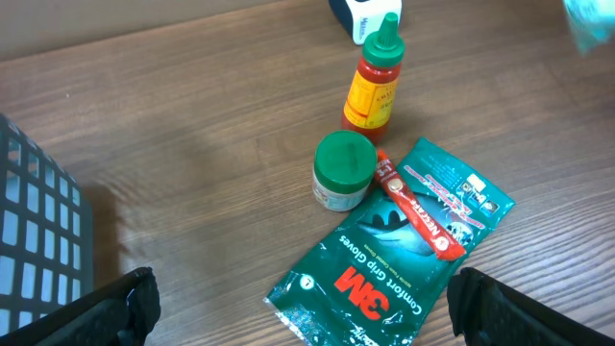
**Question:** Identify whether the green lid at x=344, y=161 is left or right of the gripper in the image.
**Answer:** The green lid at x=344, y=161? right.

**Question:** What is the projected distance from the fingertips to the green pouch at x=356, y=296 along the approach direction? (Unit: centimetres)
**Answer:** 16.6 cm ahead.

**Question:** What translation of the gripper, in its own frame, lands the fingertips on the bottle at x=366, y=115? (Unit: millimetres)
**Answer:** The fingertips will meet the bottle at x=366, y=115 after a gripper-frame move of 69 mm to the right, 28 mm down and 290 mm forward.

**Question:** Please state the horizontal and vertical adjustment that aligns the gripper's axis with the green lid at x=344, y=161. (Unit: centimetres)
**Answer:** The sideways and vertical offset from the gripper's axis to the green lid at x=344, y=161 is 3.8 cm to the right and 6.0 cm down.

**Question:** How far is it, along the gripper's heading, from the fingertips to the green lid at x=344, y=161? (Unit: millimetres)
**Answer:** 226 mm in the pointing direction.

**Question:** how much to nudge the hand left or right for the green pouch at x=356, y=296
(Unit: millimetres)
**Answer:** Roughly 50 mm to the right for the green pouch at x=356, y=296.

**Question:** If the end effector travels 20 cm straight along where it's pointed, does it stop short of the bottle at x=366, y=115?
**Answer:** yes

